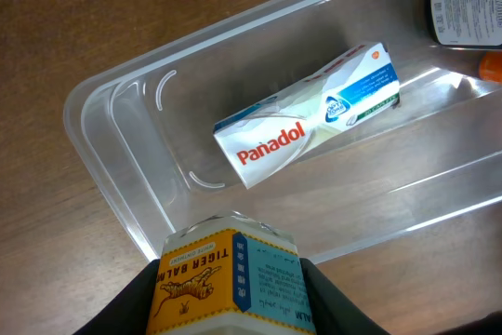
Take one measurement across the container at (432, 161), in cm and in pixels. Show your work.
Physical size ≈ 31.5 cm
Edge pixels: (106, 197), (476, 69)
Size in the image = √((476 − 106)² + (197 − 69)²) = 392 px
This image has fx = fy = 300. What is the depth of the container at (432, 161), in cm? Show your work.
Depth = focal length × physical size / size in the image = 300 × 31.5 / 392 = 24.1 cm
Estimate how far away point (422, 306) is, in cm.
34.5
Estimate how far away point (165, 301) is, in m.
0.072
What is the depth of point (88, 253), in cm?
27.6
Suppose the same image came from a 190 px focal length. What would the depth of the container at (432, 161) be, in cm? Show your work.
Depth = focal length × physical size / size in the image = 190 × 31.5 / 392 = 15.3 cm
